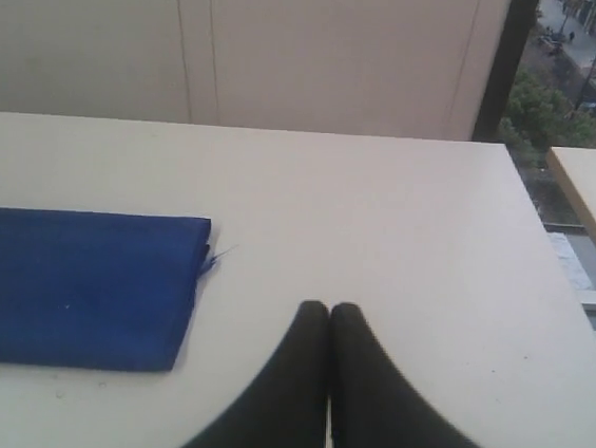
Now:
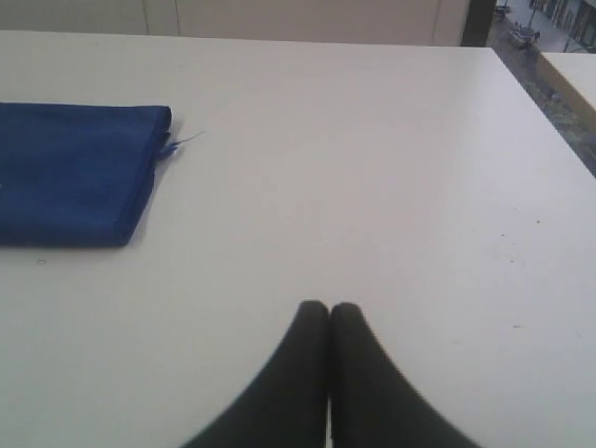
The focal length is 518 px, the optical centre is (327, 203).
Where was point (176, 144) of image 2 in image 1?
[215, 258]
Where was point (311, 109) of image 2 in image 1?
[333, 215]
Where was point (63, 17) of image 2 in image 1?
[111, 84]
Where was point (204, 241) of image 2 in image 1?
[236, 366]
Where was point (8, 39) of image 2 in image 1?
[66, 123]
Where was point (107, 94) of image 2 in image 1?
[154, 193]
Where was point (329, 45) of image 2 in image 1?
[353, 136]
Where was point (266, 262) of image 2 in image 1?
hidden
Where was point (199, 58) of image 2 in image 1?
[235, 150]
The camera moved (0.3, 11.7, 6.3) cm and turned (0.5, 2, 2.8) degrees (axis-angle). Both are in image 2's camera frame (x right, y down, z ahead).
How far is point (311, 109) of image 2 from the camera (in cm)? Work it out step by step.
Same point in image 1: (333, 215)
Lens distortion: small
Corrected for the turn = (333, 215) rotated by (-0.5, -2, -2.8) degrees = (316, 220)
Disparity in y = 220 - 109 = 111 px
Pixels from centre = 220 - 203 = 17 px
Depth = (focal length * move down - pixels from centre * move ahead) / disparity = (518 * 11.7 - 17 * 6.3) / 111 = (6060.6 - 107.1) / 111 = 5953.5 / 111 = 53.6 cm
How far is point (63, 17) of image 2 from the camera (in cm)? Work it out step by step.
Same point in image 1: (111, 84)
Lens distortion: small
Corrected for the turn = (111, 84) rotated by (-0.5, -2, -2.8) degrees = (84, 98)
Disparity in y = 98 - 17 = 81 px
Pixels from centre = 98 - 203 = -105 px
Depth = (focal length * move down - pixels from centre * move ahead) / disparity = (518 * 11.7 - (-105) * 6.3) / 81 = (6060.6 - (-661.5)) / 81 = 6722.1 / 81 = 83.0 cm
